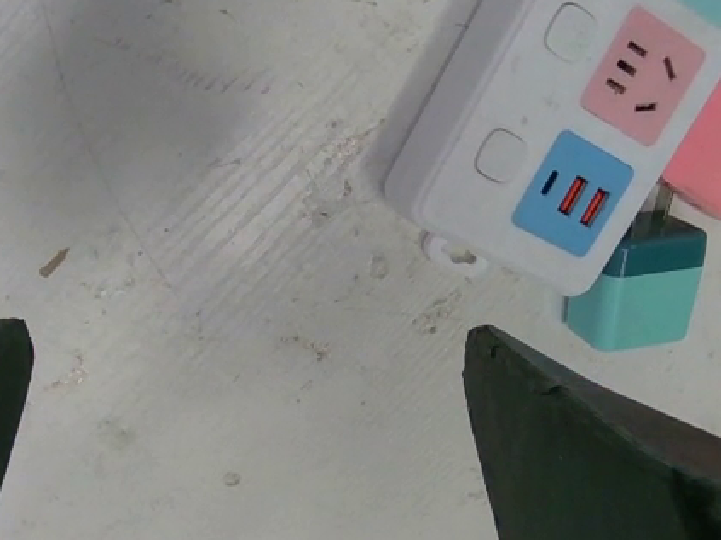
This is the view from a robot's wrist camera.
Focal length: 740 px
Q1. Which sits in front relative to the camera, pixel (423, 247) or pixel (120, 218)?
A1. pixel (120, 218)

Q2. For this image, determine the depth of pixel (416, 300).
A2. Depth: 0.281 meters.

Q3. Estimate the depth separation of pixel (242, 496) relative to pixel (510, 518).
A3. Roughly 0.162 meters farther from the camera.

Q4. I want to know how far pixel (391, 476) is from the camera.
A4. That's 0.308 meters.

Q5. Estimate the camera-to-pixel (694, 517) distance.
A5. It's roughly 0.072 meters from the lens.

